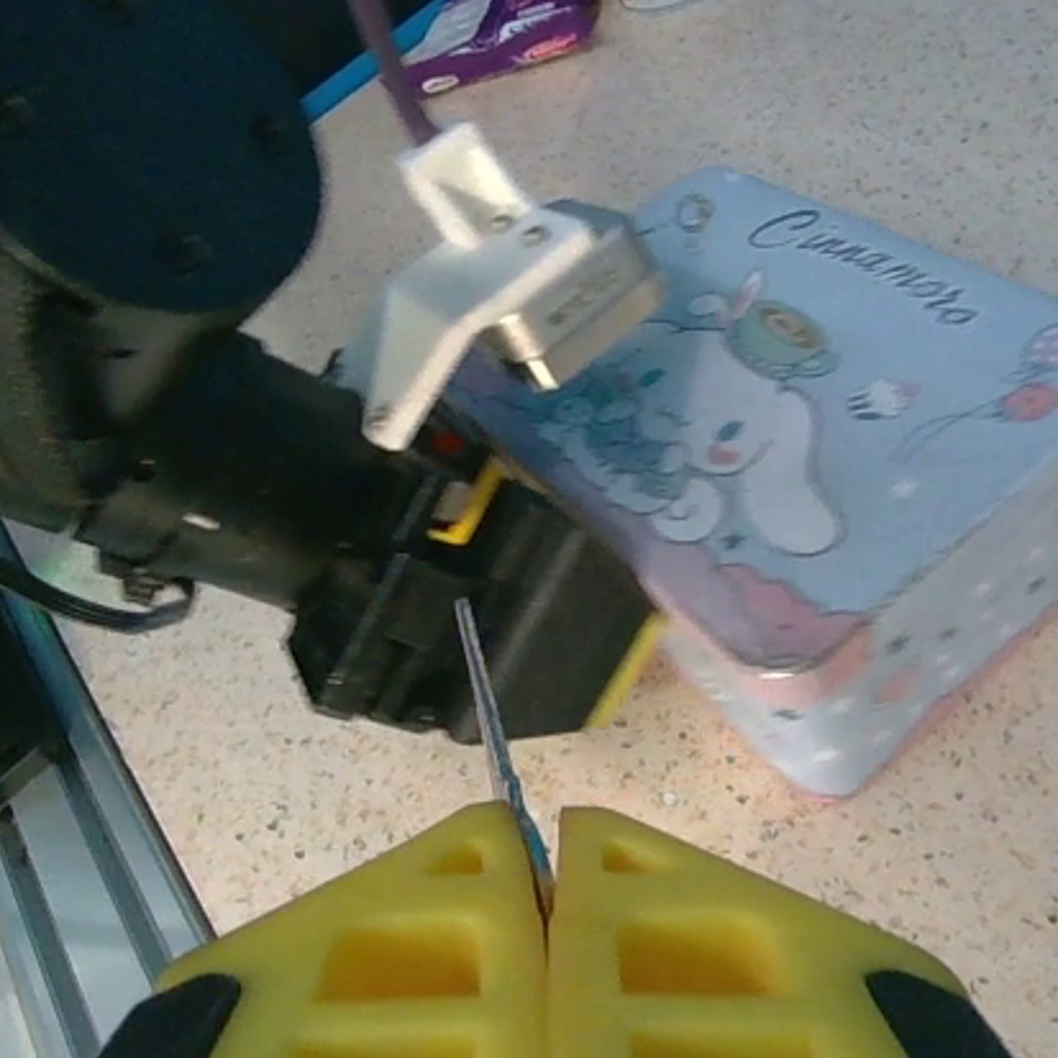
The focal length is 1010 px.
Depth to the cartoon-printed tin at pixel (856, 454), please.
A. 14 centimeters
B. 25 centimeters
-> B
